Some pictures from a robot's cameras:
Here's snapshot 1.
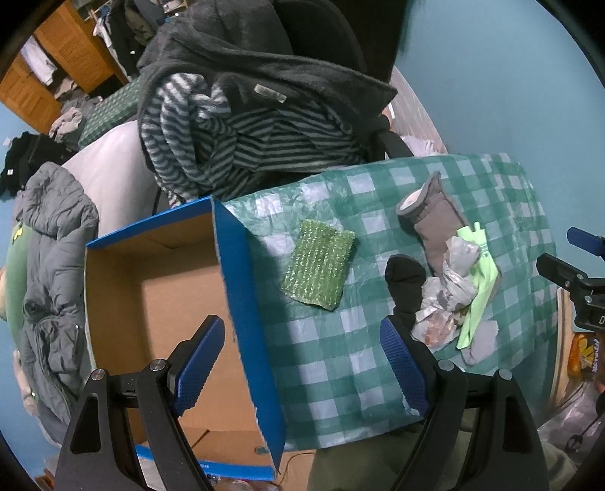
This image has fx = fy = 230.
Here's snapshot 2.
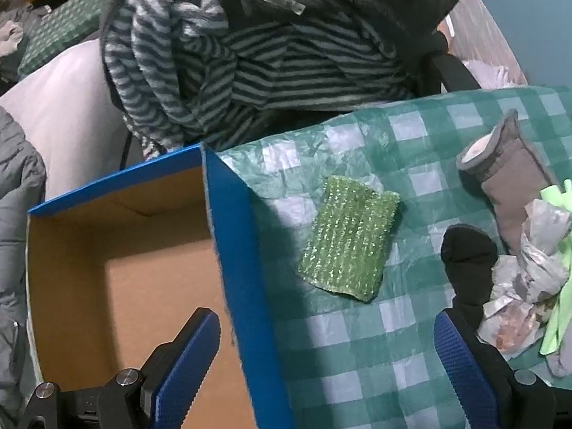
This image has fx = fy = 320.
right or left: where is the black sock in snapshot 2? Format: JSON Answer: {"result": "right"}
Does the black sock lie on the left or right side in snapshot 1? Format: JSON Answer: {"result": "right"}
